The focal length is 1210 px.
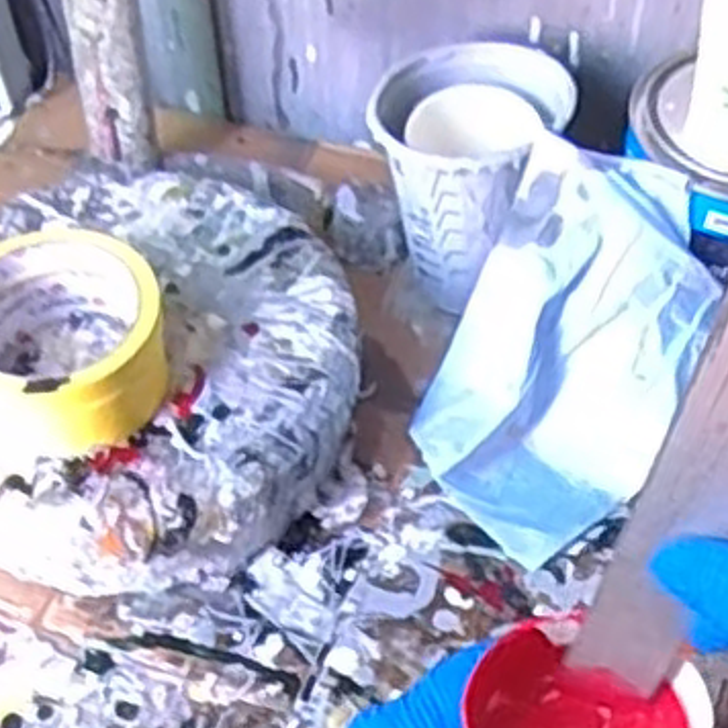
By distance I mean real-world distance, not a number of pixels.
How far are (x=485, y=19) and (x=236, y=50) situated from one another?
0.156 m

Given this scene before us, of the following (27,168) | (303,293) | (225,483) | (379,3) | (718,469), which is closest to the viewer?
(718,469)

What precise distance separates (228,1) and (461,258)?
21.0cm

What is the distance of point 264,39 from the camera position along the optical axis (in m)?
0.714

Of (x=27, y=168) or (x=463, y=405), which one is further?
(x=27, y=168)

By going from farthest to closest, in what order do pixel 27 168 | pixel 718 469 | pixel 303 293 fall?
pixel 27 168 → pixel 303 293 → pixel 718 469

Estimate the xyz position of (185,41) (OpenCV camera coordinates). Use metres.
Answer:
(-0.106, -0.189, 0.738)

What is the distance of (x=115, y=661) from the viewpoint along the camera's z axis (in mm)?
547

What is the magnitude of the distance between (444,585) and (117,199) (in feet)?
0.848

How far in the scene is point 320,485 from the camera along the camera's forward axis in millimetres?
590

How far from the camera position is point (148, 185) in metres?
0.636

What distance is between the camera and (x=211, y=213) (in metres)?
0.621

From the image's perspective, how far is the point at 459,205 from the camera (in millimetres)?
601

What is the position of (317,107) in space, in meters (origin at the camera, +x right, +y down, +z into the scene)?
(-0.028, -0.151, 0.737)

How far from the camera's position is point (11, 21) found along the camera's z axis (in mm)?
745

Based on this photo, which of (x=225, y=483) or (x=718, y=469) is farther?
(x=225, y=483)

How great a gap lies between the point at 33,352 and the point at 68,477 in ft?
0.245

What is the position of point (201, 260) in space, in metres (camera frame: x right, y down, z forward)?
(-0.080, -0.050, 0.599)

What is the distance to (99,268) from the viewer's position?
22.10 inches

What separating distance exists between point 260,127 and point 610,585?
47.9 cm

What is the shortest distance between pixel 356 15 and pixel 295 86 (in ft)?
0.218

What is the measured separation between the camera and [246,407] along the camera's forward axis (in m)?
0.541
